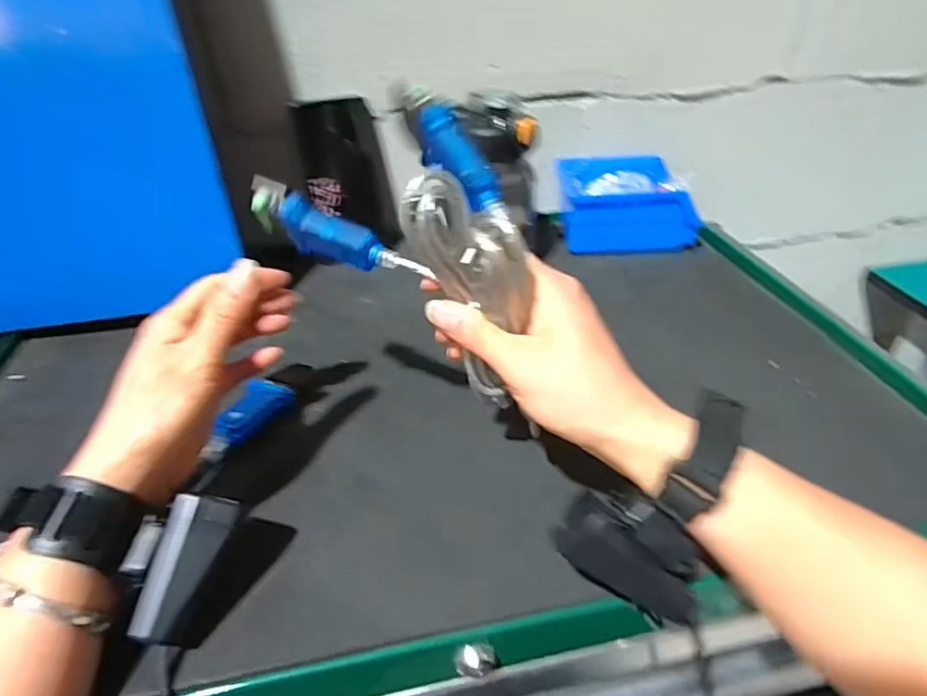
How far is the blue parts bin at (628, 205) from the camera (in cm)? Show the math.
Edges: (562, 215), (700, 215)
Actual size: about 15.0 cm
Size in pixels = 700 - 562 = 138 px
Focal length: about 580 px
Distance from the camera = focal length * actual size / size in pixels = 580 * 15.0 / 138 = 63.0 cm
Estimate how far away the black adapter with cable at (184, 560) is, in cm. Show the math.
Edges: (211, 496), (155, 645)
Actual size: about 7.9 cm
Size in pixels = sqrt((211 - 155)^2 + (645 - 496)^2) = 159 px
Distance from the camera = focal length * actual size / size in pixels = 580 * 7.9 / 159 = 28.8 cm
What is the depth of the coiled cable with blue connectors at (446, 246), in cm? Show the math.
Edges: (498, 100), (498, 407)
Actual size: about 17.3 cm
Size in pixels = 407 - 100 = 307 px
Distance from the camera = focal length * actual size / size in pixels = 580 * 17.3 / 307 = 32.7 cm
